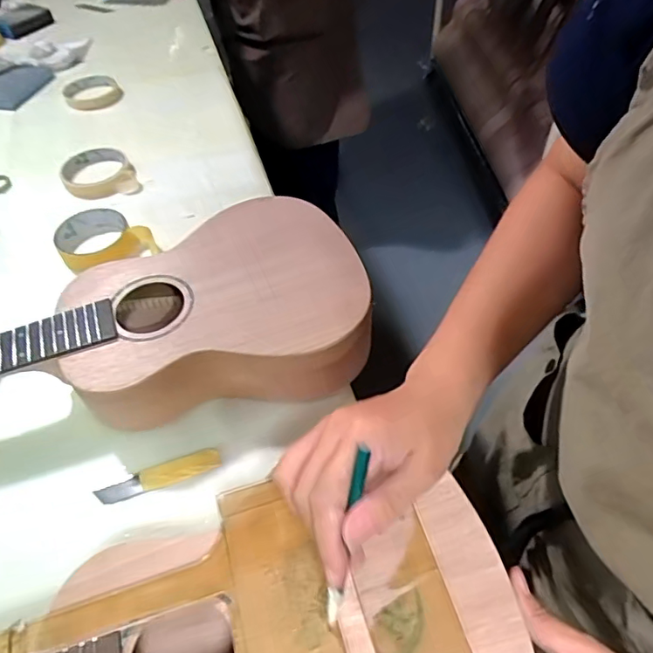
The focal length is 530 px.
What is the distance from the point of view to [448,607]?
29.9 cm

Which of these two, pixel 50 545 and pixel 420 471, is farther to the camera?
pixel 50 545

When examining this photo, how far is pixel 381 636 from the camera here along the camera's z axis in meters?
0.29

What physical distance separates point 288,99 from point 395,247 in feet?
2.19

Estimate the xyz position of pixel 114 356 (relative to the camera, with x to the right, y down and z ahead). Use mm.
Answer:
(-171, 24, 429)

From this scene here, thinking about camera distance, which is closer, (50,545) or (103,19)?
(50,545)

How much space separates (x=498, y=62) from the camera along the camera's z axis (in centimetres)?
154.3

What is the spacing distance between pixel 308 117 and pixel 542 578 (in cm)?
103.5

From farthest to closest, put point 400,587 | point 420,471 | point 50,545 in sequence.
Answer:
point 50,545, point 400,587, point 420,471

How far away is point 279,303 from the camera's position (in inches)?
18.12

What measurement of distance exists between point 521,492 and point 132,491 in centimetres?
32.9

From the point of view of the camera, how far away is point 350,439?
10.79 inches

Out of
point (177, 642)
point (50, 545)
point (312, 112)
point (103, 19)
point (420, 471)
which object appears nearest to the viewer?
point (420, 471)

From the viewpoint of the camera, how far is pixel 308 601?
1.002ft

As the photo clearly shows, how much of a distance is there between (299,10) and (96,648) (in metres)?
1.07

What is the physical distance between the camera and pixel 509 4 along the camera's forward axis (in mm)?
1557

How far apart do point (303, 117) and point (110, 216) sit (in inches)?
26.98

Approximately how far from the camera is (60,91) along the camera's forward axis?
808 millimetres

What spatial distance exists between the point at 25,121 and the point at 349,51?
24.86 inches

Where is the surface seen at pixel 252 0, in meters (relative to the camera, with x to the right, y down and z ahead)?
(-0.145, -0.641, 1.045)

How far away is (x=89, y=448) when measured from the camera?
451 millimetres

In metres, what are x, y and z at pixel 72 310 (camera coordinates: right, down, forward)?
(-0.220, -0.014, 0.460)

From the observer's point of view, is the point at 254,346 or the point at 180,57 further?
the point at 180,57
